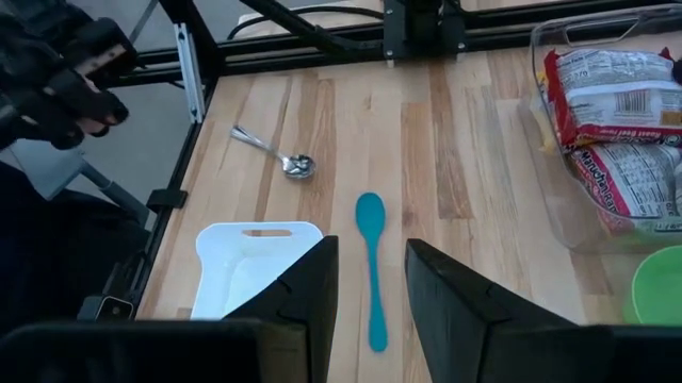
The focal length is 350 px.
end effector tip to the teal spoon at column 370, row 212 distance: 31.3 cm
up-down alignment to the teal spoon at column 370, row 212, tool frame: 11.5 cm down
